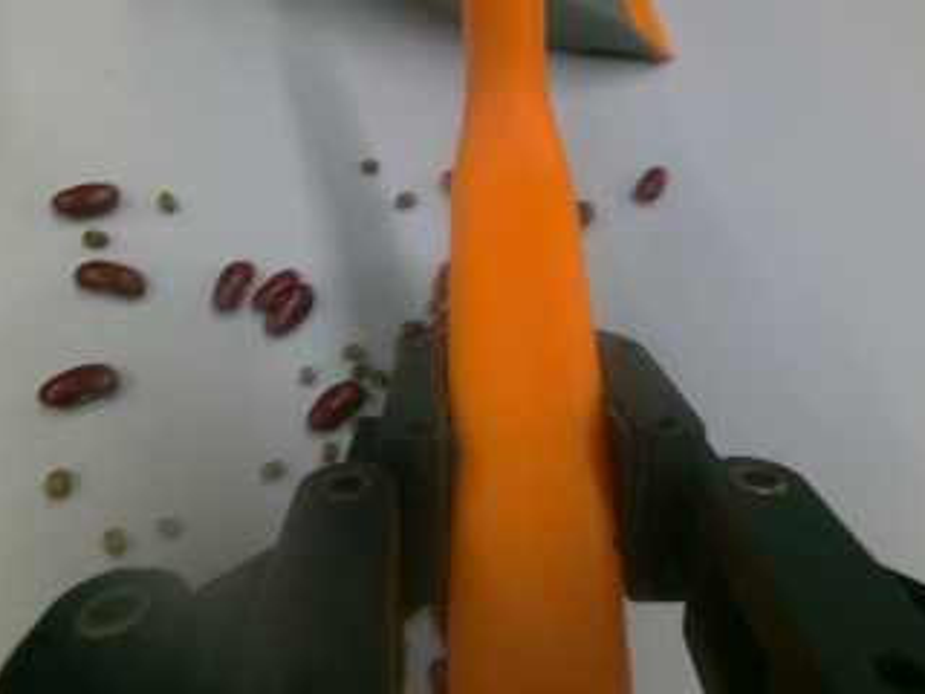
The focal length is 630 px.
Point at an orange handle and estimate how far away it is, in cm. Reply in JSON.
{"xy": [536, 600], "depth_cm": 7.2}
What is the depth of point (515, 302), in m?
0.088
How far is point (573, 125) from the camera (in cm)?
21.3
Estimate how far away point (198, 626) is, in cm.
5.9
